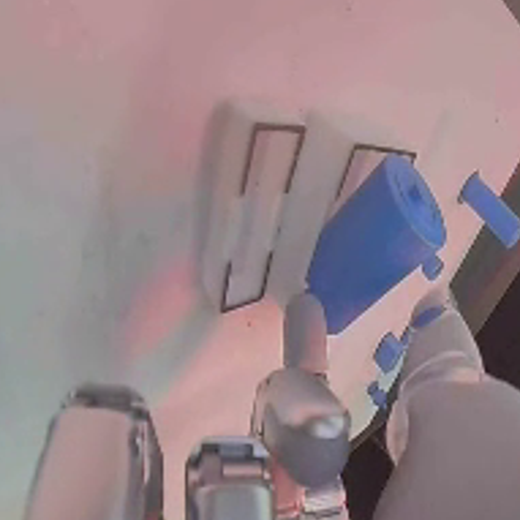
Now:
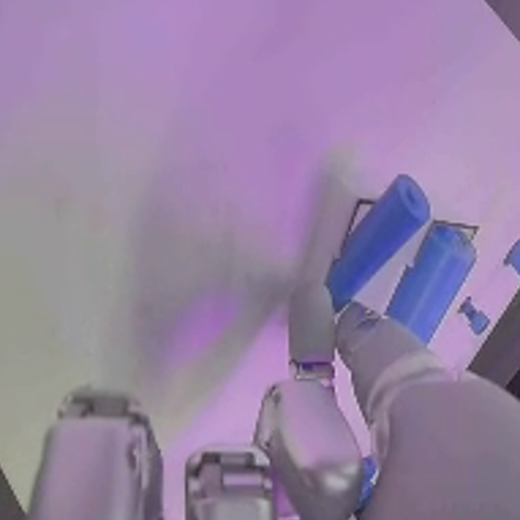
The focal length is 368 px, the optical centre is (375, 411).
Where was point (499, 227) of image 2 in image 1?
[447, 158]
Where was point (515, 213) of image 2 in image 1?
[465, 143]
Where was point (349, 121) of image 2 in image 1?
[249, 35]
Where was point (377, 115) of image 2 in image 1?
[284, 27]
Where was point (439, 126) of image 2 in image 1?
[367, 39]
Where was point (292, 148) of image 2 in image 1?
[179, 73]
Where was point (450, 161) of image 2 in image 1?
[384, 82]
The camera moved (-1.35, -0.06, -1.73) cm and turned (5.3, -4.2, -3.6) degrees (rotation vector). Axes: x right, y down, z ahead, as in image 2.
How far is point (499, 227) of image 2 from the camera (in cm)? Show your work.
Match in image 1: (447, 158)
Lens distortion: too large to triangulate
Depth ≈ 20.6 cm
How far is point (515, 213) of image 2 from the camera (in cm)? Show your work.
Match in image 1: (465, 143)
Lens distortion: too large to triangulate
Depth ≈ 20.9 cm
